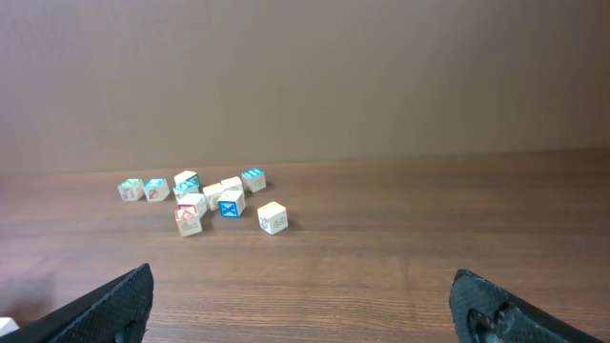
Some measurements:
### What's the z-distance of point x=89, y=49 from the camera in centimeters? Just the number.
58.8

### Of point x=271, y=127 and point x=456, y=49, which sits deeper in the scene?
point x=271, y=127

### Compute the norm of the vector from point x=89, y=49 to point x=184, y=246. Answer in centimeters. Just the number.
45.1

### Please determine how far apart point x=456, y=49 and point x=453, y=71 are. Answer in centimeters. Just the number.
3.8

### Camera-to-point x=453, y=71 range in centimeters? Just the number.
54.4

### Where along the depth axis is point x=184, y=246, counting from the camera in centimeters? Just the number.
42.0

### What distance is point x=79, y=272 from the camera at in centimeters? Just the number.
39.0

